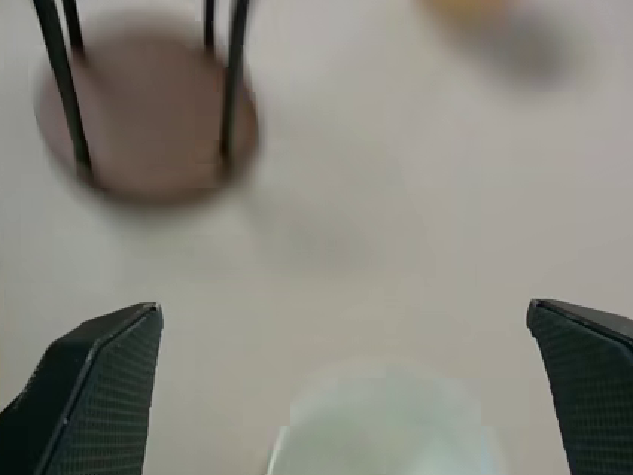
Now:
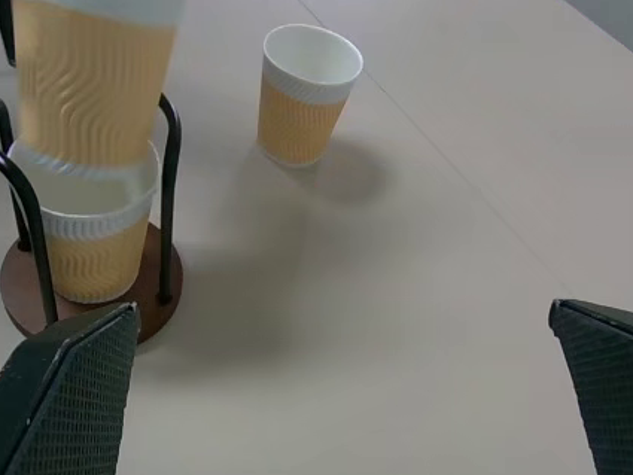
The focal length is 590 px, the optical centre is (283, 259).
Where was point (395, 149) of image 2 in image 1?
[591, 24]
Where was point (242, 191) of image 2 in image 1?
[369, 33]
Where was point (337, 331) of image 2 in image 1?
[431, 244]
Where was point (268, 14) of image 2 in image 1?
out of view
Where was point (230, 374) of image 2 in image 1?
[283, 261]
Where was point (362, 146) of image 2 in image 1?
[548, 10]
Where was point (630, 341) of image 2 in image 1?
on the gripper
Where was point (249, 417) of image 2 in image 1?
[289, 318]
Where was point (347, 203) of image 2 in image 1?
[501, 82]
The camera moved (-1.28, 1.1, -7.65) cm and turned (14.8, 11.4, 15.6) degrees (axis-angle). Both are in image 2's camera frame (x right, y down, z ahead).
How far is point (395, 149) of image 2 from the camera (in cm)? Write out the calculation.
Same point in image 1: (591, 24)
Lens distortion: small
With the camera's turn undone = (591, 24) rotated by (-14.8, -11.4, -15.6) degrees = (395, 148)
Disparity in y = 148 − 149 = -1 px, too small to triangulate
Depth ≈ 50.0 cm
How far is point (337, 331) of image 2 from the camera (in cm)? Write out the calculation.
Same point in image 1: (431, 244)
Lens distortion: small
With the camera's turn undone = (431, 244) rotated by (-14.8, -11.4, -15.6) degrees = (324, 372)
Disparity in y = 372 − 331 = 41 px
Pixels from centre = 372 − 259 = 113 px
Depth = (focal length × move down − pixels from centre × move ahead) / disparity = (590 × 1.1 − 113 × (-7.65)) / 41 = (649 − (-864.45)) / 41 = 1513.45 / 41 = 36.9 cm
